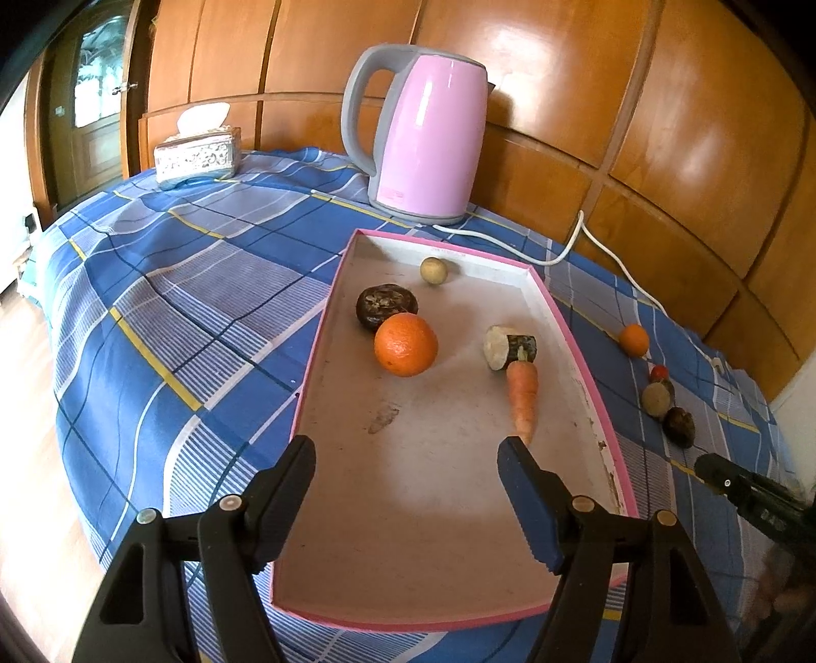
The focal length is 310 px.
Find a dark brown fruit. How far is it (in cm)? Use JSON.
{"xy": [386, 305], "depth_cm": 21.9}
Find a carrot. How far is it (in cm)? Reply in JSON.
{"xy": [524, 401], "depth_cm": 18.8}
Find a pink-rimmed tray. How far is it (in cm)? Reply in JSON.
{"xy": [327, 327], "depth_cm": 19.9}
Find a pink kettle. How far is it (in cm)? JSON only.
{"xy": [429, 138], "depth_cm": 31.3}
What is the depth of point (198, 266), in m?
0.254
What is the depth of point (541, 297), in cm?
27.7
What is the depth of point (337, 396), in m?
0.184
